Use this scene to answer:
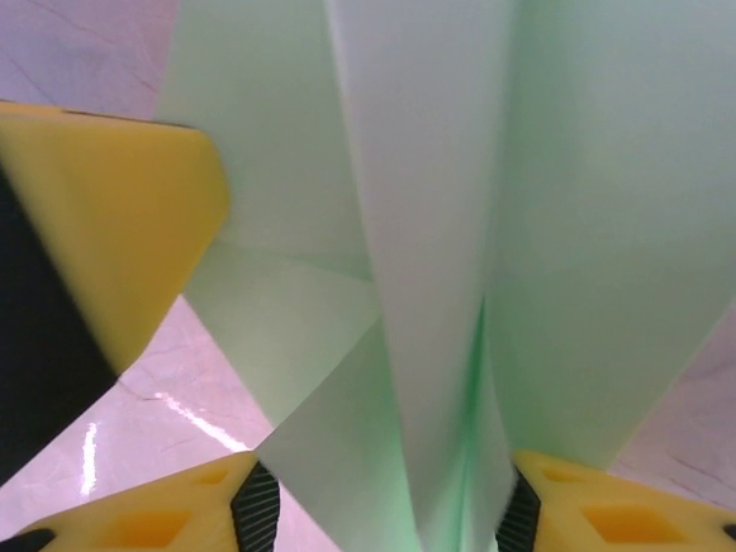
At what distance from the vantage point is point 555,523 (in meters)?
0.062

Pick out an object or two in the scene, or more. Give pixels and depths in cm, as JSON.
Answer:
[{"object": "paper", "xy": [432, 234], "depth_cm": 8.4}]

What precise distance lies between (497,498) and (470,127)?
0.065 meters

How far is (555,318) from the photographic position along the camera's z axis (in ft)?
0.304

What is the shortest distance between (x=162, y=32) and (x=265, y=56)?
54mm

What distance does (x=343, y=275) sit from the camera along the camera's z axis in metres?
0.094

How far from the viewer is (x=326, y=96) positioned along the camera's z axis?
86 mm

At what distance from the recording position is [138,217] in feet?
0.233

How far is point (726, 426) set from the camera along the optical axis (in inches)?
3.42

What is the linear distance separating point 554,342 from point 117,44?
130mm

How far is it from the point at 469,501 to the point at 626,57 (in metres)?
0.085

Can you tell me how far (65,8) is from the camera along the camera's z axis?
137 millimetres

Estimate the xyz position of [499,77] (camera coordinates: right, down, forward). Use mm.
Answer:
(22, -33, 84)

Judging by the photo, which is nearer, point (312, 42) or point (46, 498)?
point (312, 42)

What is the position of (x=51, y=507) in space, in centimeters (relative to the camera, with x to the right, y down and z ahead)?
(-12.2, 8.9, 19.0)

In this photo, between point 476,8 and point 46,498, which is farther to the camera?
point 46,498

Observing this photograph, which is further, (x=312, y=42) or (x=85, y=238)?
(x=312, y=42)

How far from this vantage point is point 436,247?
0.279 ft
